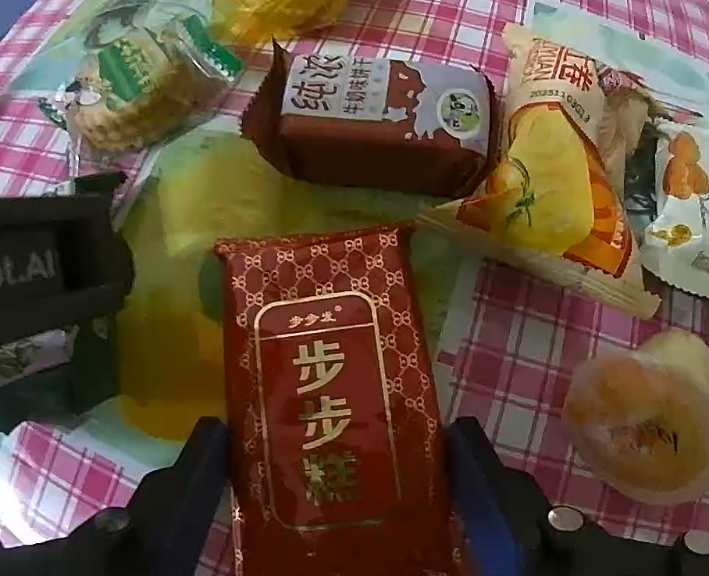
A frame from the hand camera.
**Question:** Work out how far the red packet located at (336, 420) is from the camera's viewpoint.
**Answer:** Measured from the camera, the red packet located at (336, 420) is 10.9 centimetres away.

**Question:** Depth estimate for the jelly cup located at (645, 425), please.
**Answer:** In camera coordinates, the jelly cup located at (645, 425) has a depth of 9.8 centimetres.

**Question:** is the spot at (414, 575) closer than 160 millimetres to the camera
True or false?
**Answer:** true

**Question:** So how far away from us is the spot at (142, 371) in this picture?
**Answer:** In this image, the depth of the spot at (142, 371) is roughly 13.2 centimetres.

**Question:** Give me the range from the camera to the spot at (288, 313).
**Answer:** The distance from the camera to the spot at (288, 313) is 12.2 centimetres.

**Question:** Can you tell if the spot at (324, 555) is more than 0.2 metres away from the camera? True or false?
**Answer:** false

